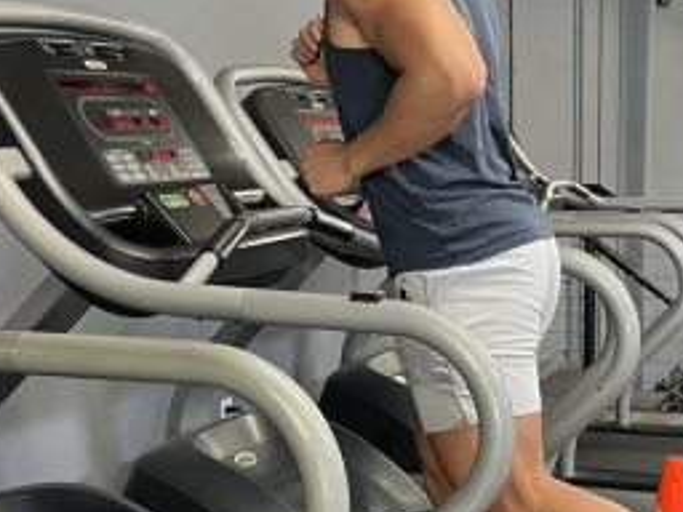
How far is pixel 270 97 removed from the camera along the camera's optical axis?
123 inches

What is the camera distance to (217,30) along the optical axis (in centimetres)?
373

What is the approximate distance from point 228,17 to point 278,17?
0.96 ft

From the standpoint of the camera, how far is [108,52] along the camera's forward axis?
96.2 inches

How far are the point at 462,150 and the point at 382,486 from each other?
160 centimetres

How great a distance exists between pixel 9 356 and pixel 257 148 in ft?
3.38

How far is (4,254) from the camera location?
302 centimetres

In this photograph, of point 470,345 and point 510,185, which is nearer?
point 470,345

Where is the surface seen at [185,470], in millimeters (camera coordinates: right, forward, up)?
(-357, 2918, -498)

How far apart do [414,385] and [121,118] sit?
0.83m

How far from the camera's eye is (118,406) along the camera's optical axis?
3.38m

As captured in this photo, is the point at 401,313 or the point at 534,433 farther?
the point at 534,433

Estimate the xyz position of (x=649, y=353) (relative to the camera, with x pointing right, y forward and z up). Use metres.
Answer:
(0.74, 2.92, -0.23)

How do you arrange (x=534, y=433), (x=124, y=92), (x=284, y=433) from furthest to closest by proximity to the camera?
(x=124, y=92) > (x=534, y=433) > (x=284, y=433)

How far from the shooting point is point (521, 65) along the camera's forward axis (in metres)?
6.12

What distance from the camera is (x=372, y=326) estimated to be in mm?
1603

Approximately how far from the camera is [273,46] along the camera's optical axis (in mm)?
4005

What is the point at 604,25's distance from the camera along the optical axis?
24.2ft

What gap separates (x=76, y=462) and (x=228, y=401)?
47cm

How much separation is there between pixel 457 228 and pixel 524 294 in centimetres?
14

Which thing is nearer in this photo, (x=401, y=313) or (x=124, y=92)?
(x=401, y=313)

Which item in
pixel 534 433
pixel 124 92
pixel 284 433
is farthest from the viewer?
pixel 124 92

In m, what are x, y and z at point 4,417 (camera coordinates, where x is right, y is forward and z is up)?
(-0.78, 2.98, -0.38)
